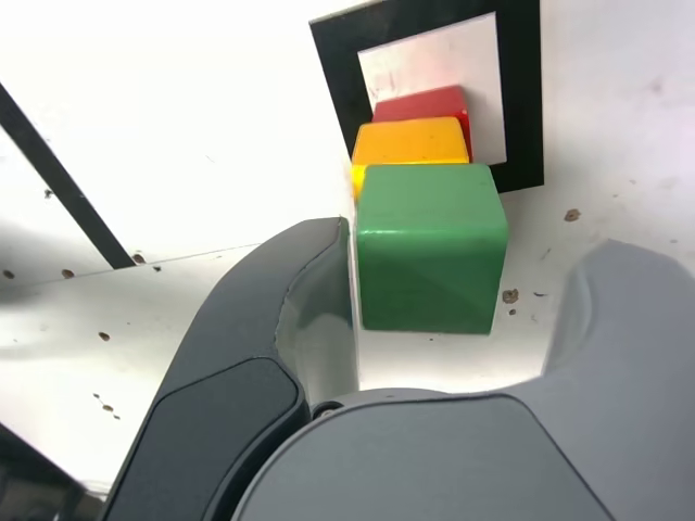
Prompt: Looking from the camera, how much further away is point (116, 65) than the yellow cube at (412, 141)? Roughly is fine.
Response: 0.06 m.

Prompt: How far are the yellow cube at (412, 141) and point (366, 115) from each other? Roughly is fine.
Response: 0.07 m.

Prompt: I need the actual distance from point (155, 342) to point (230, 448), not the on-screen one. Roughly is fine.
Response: 0.32 m.

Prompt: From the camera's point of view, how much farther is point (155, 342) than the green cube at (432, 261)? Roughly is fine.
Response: 0.25 m.

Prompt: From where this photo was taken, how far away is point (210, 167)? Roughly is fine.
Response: 0.24 m.

